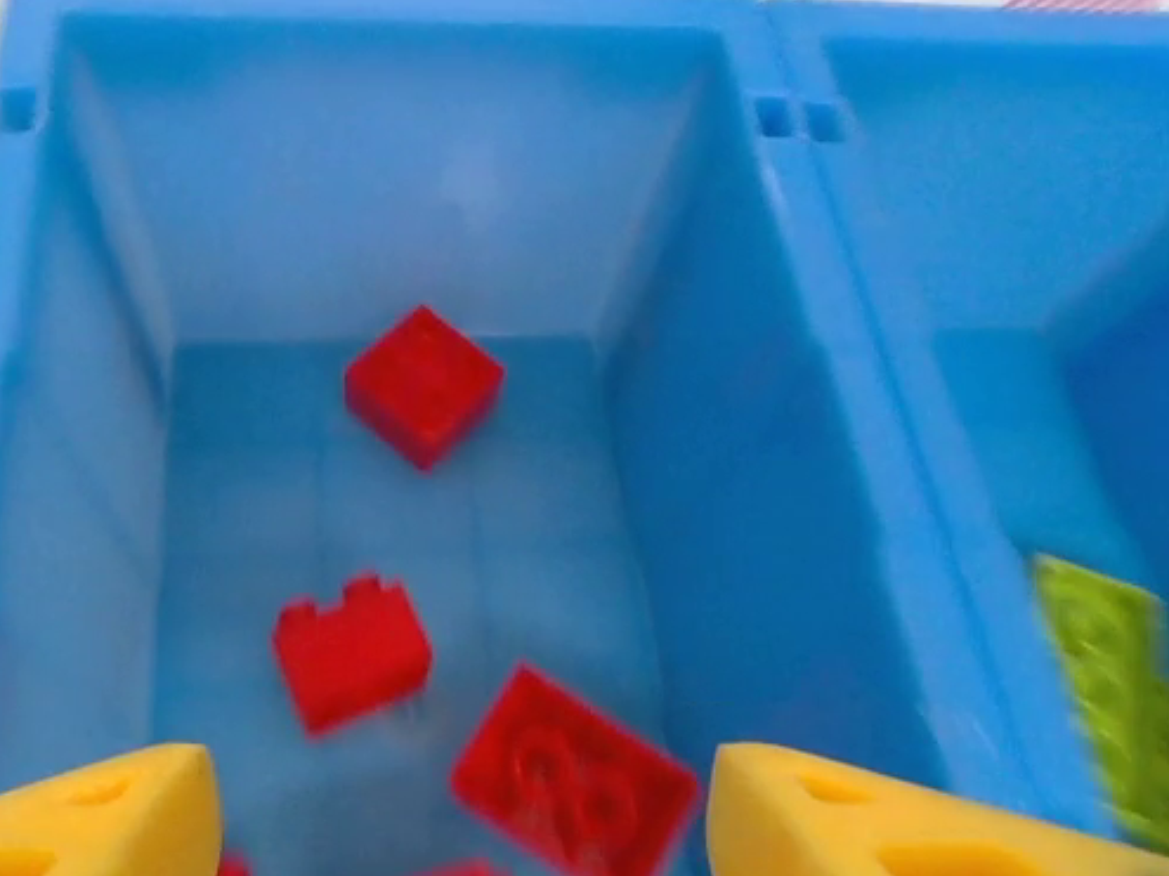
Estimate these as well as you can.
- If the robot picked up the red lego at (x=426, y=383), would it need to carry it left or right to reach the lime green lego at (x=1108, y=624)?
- right
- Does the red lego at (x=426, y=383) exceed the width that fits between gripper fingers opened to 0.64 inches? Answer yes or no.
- yes
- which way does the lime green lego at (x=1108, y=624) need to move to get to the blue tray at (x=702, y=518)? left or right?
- left
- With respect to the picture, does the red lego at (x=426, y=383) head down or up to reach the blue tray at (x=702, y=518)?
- down
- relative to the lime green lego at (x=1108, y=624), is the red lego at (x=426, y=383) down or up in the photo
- up
